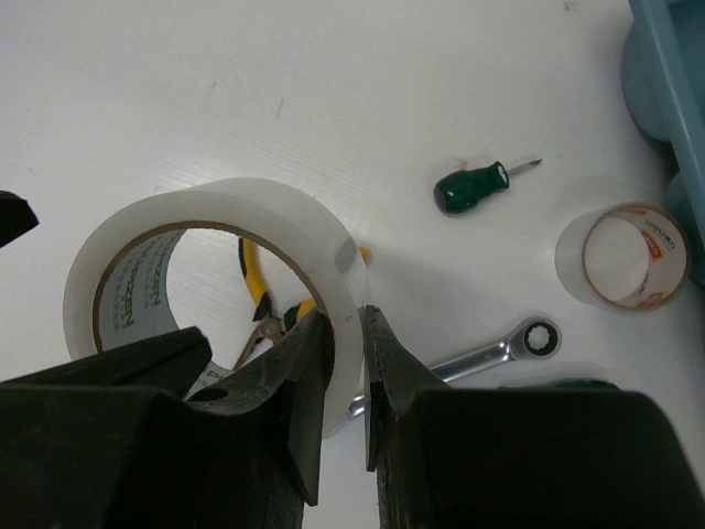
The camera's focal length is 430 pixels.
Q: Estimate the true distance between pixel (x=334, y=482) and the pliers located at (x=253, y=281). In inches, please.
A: ~7.4 inches
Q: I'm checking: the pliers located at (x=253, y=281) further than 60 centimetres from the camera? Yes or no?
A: no
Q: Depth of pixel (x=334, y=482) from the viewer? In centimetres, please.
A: ~37.6 centimetres
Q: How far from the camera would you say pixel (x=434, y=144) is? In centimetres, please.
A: ~37.7 centimetres
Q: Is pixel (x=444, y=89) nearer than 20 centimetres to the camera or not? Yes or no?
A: no
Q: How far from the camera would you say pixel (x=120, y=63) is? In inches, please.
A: ~15.2 inches
